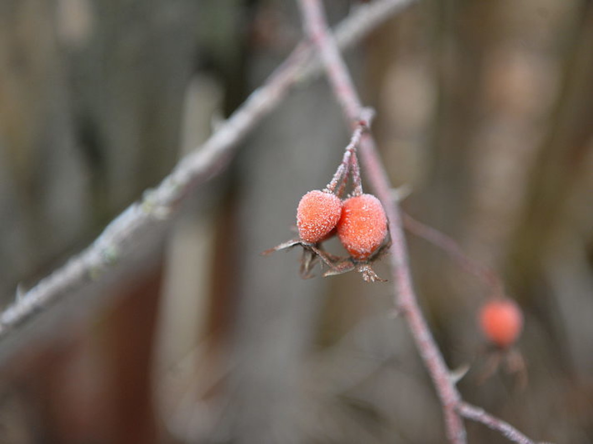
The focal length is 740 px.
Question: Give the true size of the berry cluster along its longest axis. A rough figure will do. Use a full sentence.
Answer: Taking its longest dimension, the berry cluster measures about 35 mm.

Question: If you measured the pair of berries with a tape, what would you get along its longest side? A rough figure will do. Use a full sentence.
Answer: Taking its longest dimension, the pair of berries measures about 21 mm.

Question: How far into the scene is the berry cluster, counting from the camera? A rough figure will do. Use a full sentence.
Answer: Measured from the camera, the berry cluster is 174 mm away.

